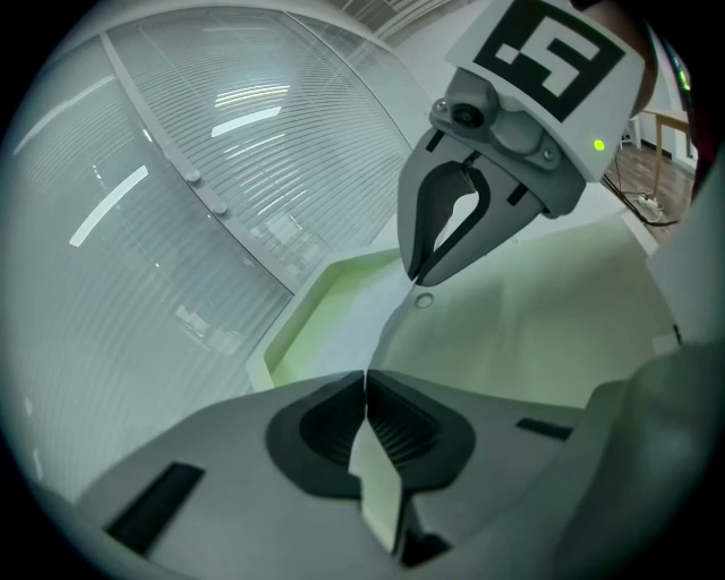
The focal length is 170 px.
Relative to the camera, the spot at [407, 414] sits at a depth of 2.7 inches.
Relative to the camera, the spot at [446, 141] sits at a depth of 3.4 inches.
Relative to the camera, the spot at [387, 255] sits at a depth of 10.2 inches.
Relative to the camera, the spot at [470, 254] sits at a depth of 4.0 inches.
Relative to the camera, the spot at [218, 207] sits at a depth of 10.1 inches.
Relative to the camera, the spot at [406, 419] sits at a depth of 2.7 inches.
